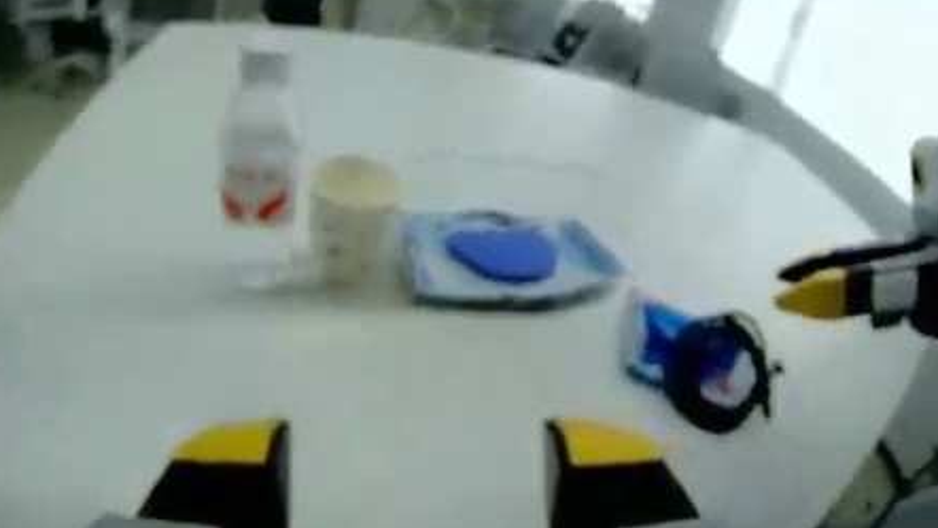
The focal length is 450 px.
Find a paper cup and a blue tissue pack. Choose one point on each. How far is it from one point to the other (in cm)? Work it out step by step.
Paper cup: pixel (355, 189), depth ≈ 31.6 cm
Blue tissue pack: pixel (472, 259), depth ≈ 38.3 cm
Offset across the image ≈ 10.5 cm
Depth offset = 38.3 - 31.6 = 6.7 cm
Total distance = √(offset across the image² + depth offset²) = √(10.5² + 6.7²) = 12.5 cm
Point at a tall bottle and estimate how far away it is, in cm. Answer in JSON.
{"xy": [259, 132], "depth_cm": 25.3}
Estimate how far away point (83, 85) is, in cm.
226.3
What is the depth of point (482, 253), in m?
0.40
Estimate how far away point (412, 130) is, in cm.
60.6
